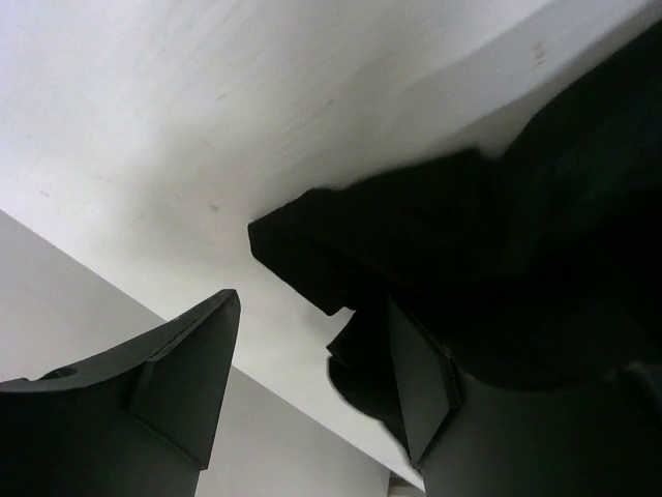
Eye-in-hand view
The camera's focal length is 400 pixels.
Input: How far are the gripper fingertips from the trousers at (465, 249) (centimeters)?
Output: 5.9cm
